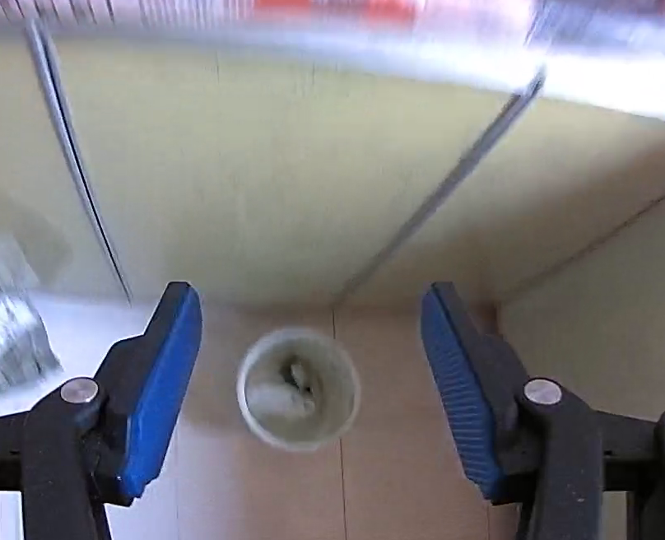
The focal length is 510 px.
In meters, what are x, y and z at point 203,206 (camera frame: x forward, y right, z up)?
(0.486, -0.127, 0.061)

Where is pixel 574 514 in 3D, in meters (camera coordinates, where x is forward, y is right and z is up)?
(0.054, 0.030, -0.033)

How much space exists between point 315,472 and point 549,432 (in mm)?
837

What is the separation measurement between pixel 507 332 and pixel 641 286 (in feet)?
1.15

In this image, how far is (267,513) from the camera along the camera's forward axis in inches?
31.15

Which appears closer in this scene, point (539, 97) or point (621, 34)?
point (621, 34)

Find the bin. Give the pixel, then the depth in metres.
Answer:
(335, 415), 0.761 metres

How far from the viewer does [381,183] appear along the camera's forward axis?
46.5cm

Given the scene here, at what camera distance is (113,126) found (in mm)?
346

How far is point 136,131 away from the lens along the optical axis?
0.35 meters

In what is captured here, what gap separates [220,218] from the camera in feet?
1.70

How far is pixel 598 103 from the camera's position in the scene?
358 mm

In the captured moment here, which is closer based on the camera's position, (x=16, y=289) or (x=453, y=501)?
(x=16, y=289)

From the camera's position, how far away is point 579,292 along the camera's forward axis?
0.71 meters

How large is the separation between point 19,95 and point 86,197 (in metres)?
0.17

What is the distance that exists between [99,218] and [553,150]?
463 millimetres

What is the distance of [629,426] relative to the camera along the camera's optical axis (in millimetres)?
72
